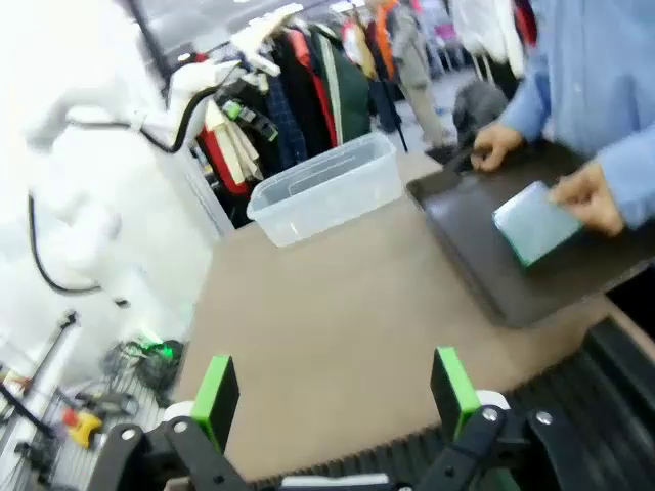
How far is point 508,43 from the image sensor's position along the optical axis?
5.632ft

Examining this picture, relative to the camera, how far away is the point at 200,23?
4.619 meters

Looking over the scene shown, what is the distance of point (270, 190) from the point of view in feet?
2.811

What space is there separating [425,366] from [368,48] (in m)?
3.588

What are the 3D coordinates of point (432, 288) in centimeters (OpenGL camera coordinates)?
(13.9, -4.8, -48.1)

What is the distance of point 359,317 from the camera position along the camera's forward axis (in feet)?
1.629

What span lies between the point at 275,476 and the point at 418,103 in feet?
10.828

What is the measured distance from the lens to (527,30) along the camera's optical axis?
106.29 inches

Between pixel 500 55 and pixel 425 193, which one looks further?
pixel 500 55

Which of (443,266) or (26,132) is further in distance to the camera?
(26,132)

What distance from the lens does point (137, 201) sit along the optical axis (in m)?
1.808

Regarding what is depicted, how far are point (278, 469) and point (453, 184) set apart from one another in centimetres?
49.7

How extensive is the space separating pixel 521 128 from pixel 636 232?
0.915ft

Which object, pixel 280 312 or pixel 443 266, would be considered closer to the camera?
pixel 443 266

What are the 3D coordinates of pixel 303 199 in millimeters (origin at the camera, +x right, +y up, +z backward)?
(-47, 101, -692)

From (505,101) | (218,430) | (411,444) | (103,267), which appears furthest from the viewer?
(505,101)

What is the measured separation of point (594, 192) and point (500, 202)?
18.3 cm

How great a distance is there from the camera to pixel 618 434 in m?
0.202

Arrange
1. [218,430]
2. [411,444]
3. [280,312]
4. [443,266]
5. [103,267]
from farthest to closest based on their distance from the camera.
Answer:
[103,267], [280,312], [443,266], [411,444], [218,430]

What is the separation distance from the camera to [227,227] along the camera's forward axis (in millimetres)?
2337

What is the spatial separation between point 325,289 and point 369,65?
130.51 inches

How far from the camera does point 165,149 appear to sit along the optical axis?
0.809 meters

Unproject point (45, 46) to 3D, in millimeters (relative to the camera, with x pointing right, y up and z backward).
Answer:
(-1491, 1091, -1291)
